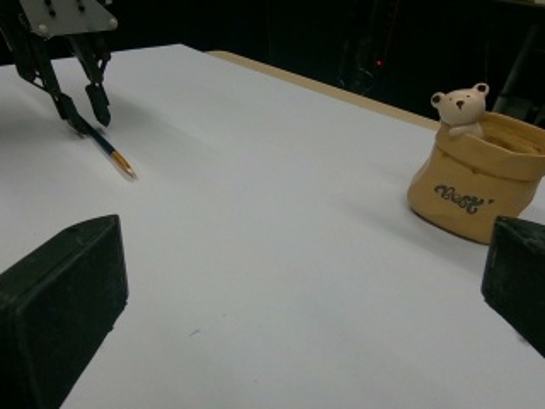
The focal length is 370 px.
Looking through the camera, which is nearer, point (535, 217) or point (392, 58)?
point (535, 217)

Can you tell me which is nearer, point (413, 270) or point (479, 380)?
point (479, 380)

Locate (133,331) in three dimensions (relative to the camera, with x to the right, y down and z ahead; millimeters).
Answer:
(-73, 67, 194)

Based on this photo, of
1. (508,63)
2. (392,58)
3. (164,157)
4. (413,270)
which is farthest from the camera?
(392,58)

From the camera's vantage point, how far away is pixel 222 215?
0.282 metres

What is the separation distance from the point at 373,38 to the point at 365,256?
2.011m

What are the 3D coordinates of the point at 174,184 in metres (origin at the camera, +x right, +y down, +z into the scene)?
(-0.082, -0.016, 0.310)

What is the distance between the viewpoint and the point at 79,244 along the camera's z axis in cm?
7.1

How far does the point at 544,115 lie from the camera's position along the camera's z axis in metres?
1.335

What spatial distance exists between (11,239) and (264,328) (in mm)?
179

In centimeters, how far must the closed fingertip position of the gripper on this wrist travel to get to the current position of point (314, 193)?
20.7

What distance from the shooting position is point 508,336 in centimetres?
21.0

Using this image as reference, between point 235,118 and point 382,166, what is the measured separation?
0.178 metres

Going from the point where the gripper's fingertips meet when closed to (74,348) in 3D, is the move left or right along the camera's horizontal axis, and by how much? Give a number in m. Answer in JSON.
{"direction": "left", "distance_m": 0.044}

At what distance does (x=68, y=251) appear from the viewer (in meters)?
0.068

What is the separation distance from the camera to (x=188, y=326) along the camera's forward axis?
7.85 inches

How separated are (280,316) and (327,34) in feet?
5.419

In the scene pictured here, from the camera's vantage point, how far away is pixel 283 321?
0.207 m

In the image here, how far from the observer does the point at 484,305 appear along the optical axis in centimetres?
22.8

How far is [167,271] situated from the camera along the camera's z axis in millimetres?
230

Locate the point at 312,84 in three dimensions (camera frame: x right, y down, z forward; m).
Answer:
(0.068, -0.205, 0.632)

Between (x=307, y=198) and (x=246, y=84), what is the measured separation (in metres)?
0.295

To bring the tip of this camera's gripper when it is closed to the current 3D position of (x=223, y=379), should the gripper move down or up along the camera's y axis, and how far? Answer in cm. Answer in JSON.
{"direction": "down", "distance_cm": 7.6}

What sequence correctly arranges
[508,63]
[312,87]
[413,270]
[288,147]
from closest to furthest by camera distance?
[413,270]
[288,147]
[312,87]
[508,63]

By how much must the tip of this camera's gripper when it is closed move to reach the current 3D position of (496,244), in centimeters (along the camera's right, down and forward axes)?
(4.3, 0.1, -2.7)

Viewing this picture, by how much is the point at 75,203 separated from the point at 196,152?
121 mm
